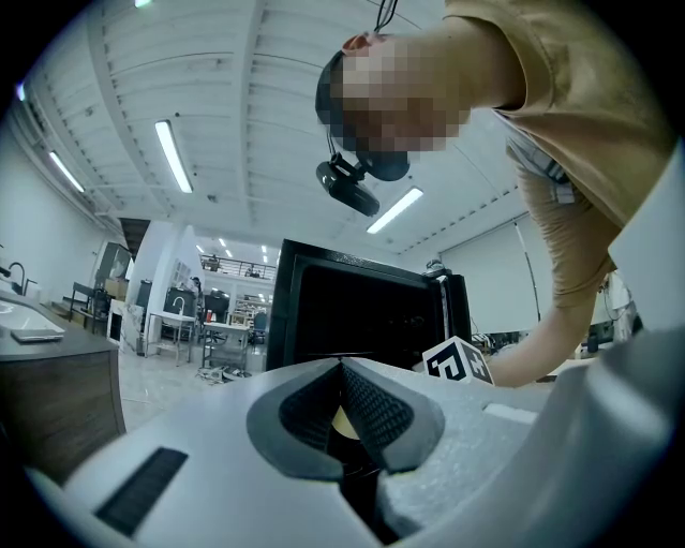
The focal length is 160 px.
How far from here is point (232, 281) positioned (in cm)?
420.6

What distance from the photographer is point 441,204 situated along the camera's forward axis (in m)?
2.434

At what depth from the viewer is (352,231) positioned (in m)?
3.367

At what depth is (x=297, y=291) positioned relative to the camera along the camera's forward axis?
211mm

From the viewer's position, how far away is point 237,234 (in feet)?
10.500

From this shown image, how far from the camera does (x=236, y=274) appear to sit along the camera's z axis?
419.3 centimetres

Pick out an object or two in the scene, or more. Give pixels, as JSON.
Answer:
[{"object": "open fridge", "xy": [352, 310]}]

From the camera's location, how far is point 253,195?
235.5 centimetres

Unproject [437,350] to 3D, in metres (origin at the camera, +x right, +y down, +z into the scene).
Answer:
(0.128, 0.102, 0.187)

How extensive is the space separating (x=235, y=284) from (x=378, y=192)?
14.281 feet

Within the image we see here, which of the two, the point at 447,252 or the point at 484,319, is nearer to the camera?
the point at 484,319

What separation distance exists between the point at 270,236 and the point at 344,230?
5.210ft

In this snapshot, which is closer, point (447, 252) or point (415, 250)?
point (447, 252)

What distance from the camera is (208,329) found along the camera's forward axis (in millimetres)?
1965

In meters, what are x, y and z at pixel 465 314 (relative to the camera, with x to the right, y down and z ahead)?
(0.283, 0.093, 0.314)

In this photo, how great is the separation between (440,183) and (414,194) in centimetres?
63.0

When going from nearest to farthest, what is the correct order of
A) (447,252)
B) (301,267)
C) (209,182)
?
(301,267)
(209,182)
(447,252)

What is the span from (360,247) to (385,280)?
377.9 centimetres
